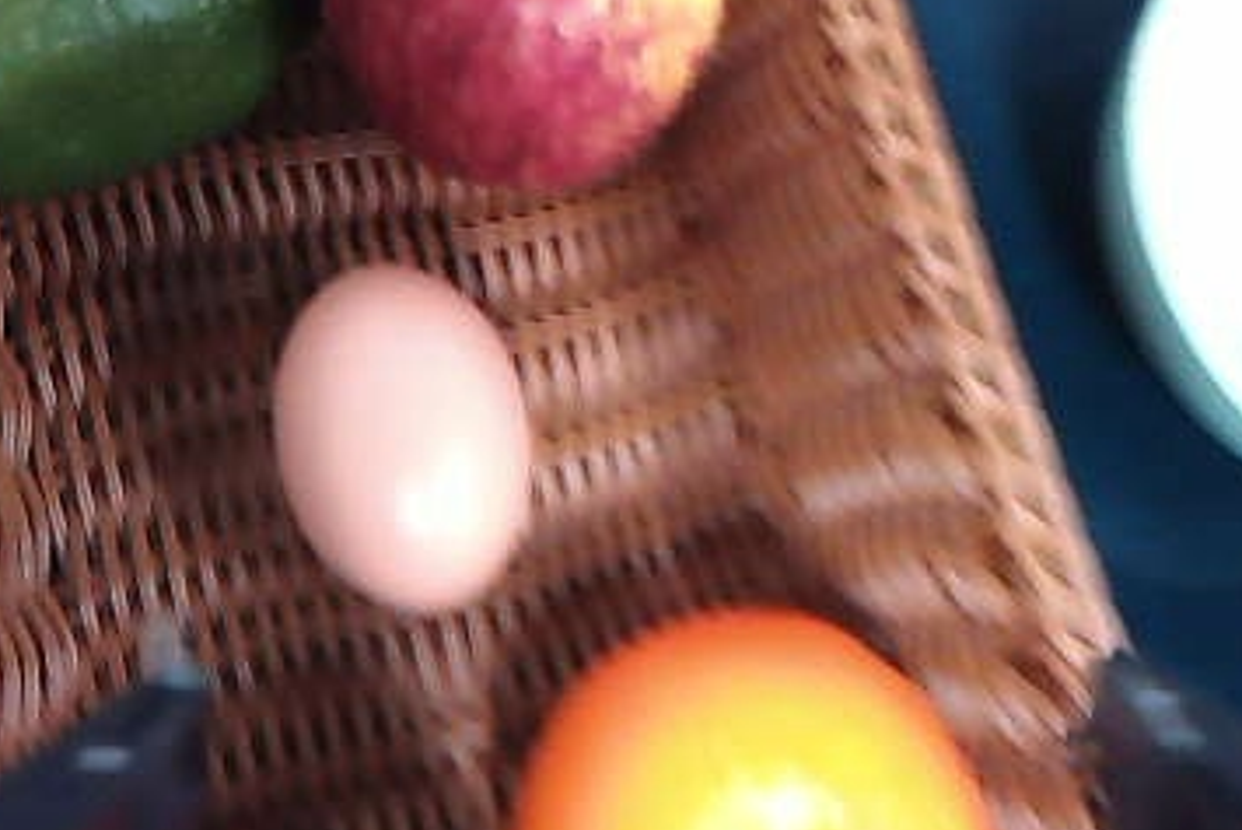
Q1. Give me the range from the camera to the green avocado at 85,1. I need it in inches. Use a full sentence.
A1. Judging by eye, the green avocado at 85,1 is 10.0 inches from the camera.

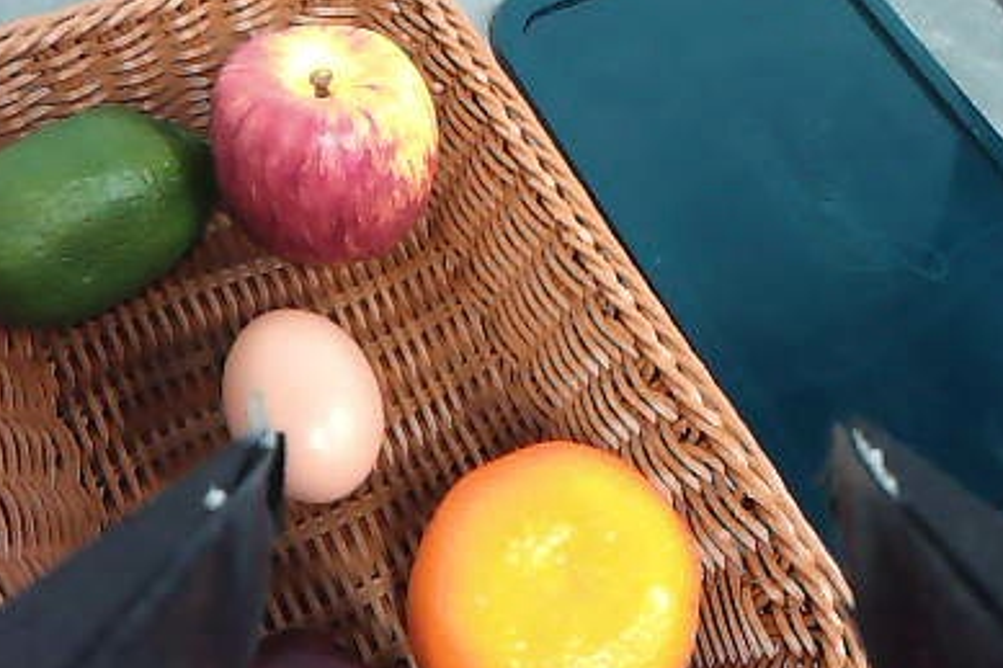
Q2. Give me the range from the camera to the pale egg at 297,375. I need it in inches. Use a full sentence.
A2. Judging by eye, the pale egg at 297,375 is 13.1 inches from the camera.

